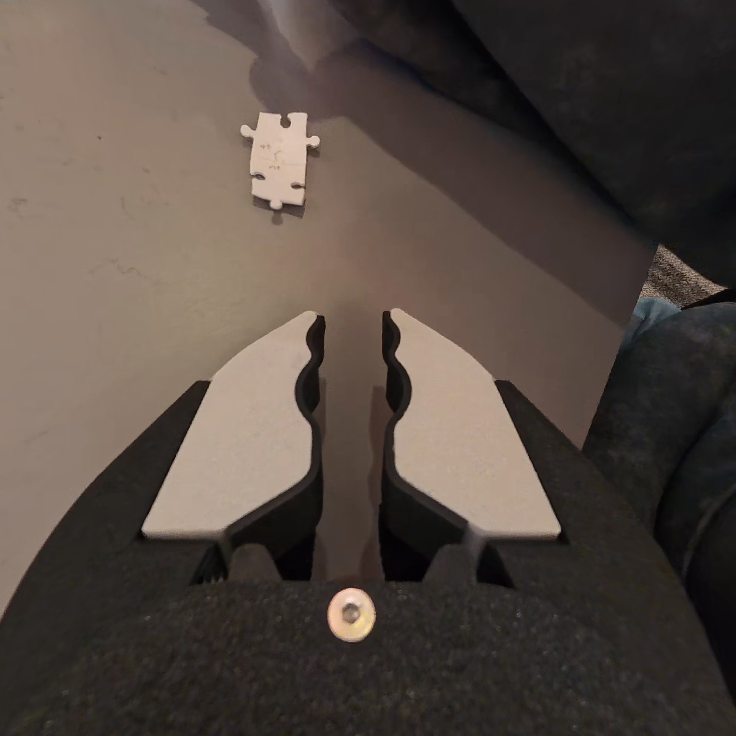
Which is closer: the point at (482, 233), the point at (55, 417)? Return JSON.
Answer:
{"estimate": "point at (55, 417)"}
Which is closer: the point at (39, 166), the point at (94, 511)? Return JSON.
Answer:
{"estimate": "point at (94, 511)"}
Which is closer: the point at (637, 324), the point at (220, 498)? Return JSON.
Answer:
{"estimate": "point at (220, 498)"}
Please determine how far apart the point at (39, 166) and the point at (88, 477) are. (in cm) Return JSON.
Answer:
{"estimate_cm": 13.9}
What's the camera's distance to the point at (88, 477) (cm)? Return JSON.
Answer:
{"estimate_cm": 14.3}
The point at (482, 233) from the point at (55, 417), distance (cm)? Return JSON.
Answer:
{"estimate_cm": 21.9}
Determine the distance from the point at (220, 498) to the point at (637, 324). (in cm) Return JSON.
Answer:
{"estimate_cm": 39.7}
